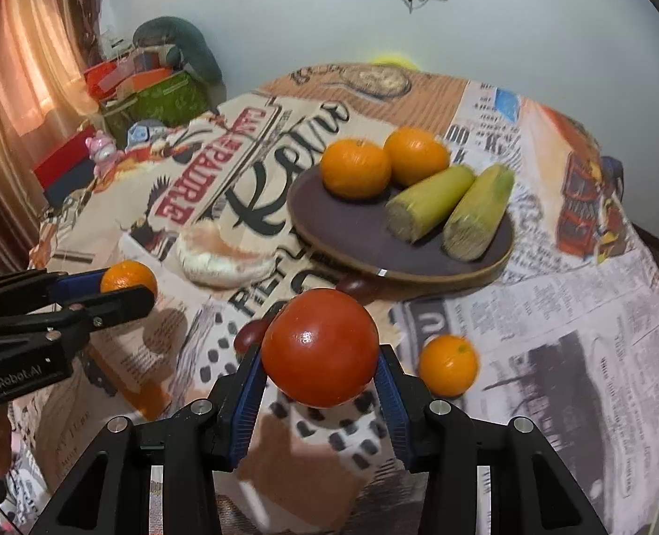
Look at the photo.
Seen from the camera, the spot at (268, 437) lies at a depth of 5 inches.
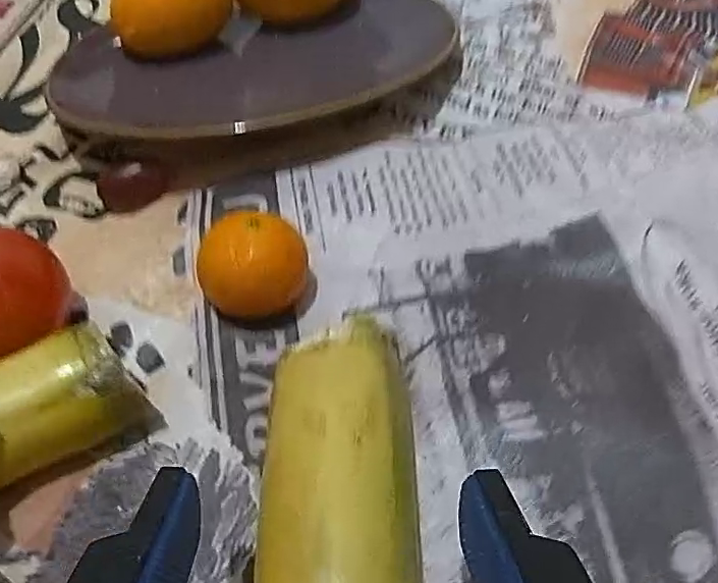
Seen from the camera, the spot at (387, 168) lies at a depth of 9 inches.
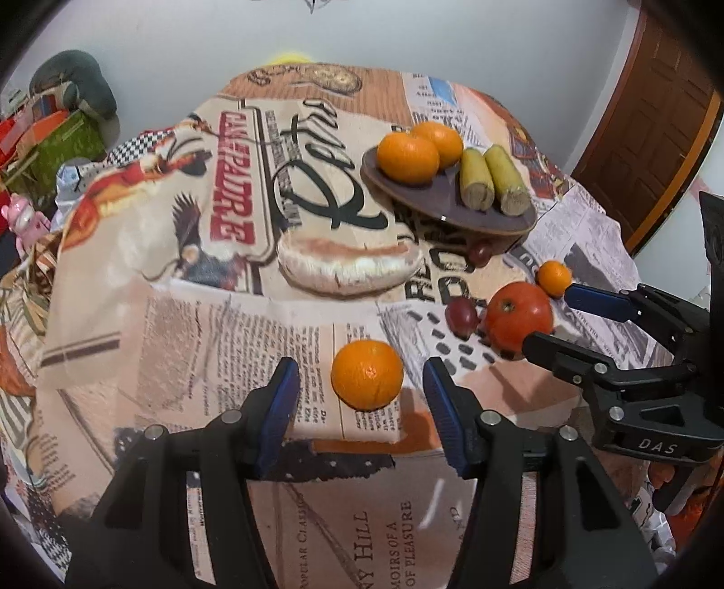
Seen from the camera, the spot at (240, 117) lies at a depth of 12 inches.
